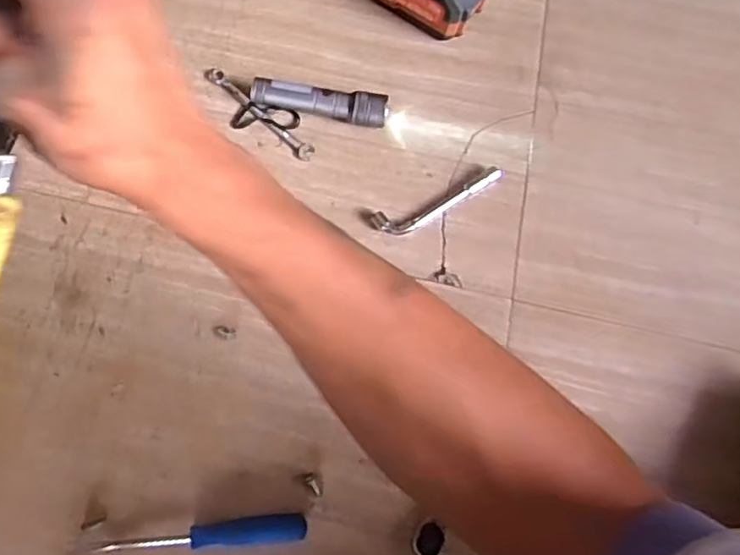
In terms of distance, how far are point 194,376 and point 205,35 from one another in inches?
15.35

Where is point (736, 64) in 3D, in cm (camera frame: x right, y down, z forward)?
(37.7, -22.6, 73.2)

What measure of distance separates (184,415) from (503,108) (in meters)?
0.467

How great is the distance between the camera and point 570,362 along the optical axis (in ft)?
2.180

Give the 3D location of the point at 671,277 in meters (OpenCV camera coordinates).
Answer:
(0.291, -0.004, 0.698)

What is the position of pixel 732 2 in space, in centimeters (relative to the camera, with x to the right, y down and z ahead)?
(37.9, -29.4, 73.8)

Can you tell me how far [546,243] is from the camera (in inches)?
27.41

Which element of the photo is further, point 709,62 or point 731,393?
point 709,62

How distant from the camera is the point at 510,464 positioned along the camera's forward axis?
0.280 metres

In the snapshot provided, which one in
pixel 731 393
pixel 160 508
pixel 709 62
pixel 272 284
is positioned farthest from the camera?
pixel 709 62

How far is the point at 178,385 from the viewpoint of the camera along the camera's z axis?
616 mm

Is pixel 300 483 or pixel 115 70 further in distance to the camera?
pixel 300 483

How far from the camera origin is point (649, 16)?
2.588 ft

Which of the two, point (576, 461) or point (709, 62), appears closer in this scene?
point (576, 461)

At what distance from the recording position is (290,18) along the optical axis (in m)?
0.750

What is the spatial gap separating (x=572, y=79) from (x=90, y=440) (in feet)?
2.041

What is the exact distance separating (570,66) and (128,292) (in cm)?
52.8

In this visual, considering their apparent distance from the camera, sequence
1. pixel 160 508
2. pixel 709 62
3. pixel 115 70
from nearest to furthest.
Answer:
pixel 115 70, pixel 160 508, pixel 709 62

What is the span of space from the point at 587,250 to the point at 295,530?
393 millimetres

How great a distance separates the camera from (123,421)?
1.980 ft

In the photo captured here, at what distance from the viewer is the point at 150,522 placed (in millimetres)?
577

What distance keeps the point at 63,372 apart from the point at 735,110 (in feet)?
2.413

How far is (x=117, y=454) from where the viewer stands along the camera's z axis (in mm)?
595
